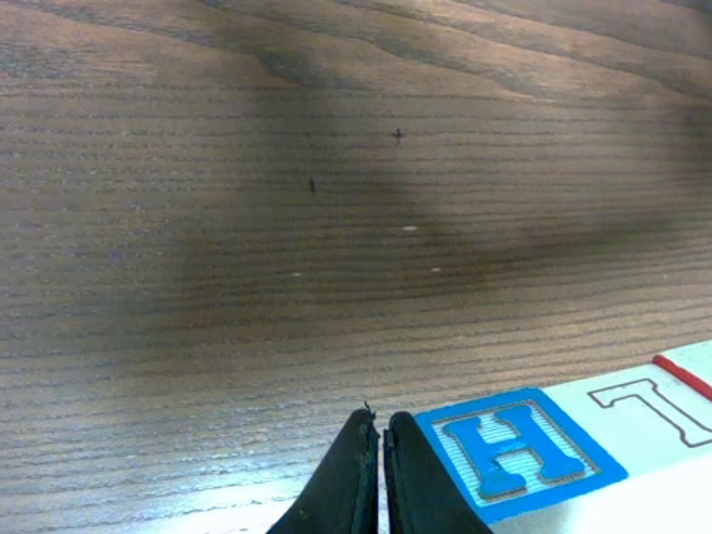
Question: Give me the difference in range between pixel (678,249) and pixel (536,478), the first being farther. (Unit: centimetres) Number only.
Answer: 11.8

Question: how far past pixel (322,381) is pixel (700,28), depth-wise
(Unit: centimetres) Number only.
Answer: 5.8

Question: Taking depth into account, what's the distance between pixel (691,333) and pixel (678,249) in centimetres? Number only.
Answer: 3.6

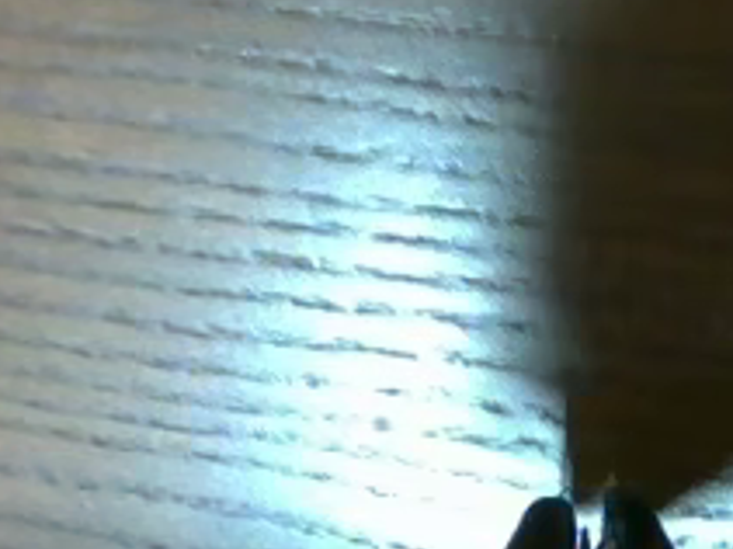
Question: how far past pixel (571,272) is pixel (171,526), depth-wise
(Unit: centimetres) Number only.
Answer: 2.5

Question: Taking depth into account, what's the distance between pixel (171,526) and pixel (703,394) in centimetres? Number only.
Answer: 5.6

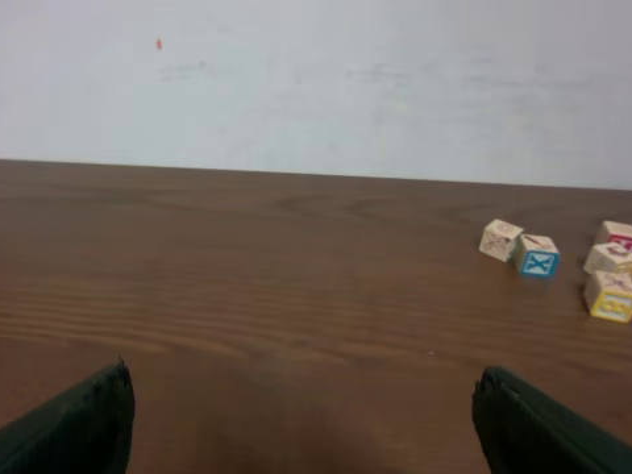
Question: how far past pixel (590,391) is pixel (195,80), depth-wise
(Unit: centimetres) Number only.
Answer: 26.1

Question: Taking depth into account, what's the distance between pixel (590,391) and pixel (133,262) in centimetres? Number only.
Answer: 39.3

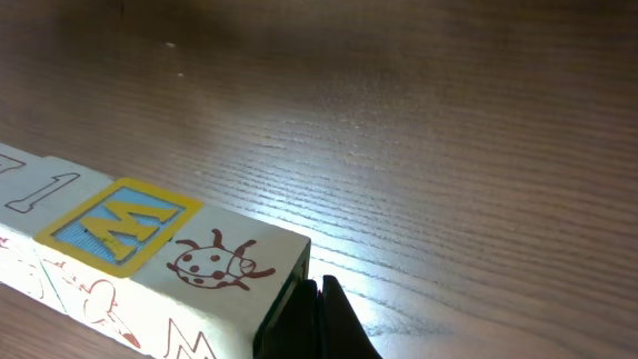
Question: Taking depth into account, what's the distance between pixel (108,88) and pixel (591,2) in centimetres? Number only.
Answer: 25.7

